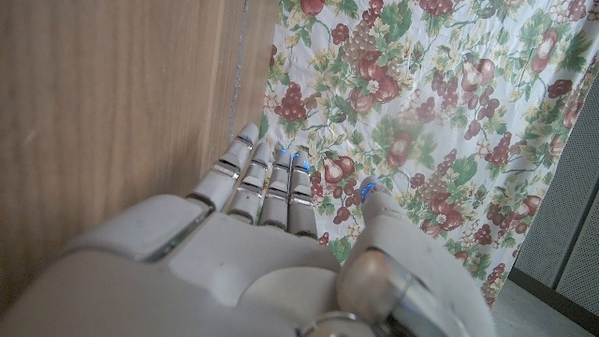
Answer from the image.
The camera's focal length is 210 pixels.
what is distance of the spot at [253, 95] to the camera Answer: 15.3 in
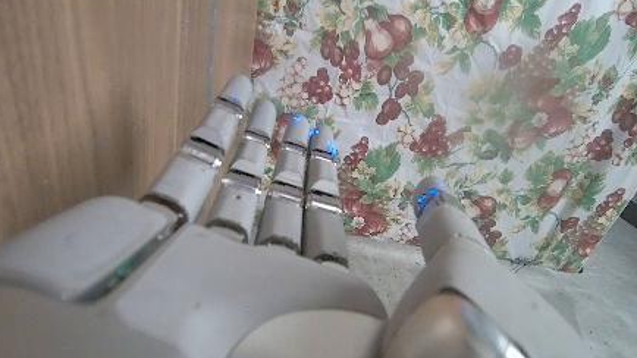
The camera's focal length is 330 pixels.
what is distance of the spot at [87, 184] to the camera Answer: 6.9 in
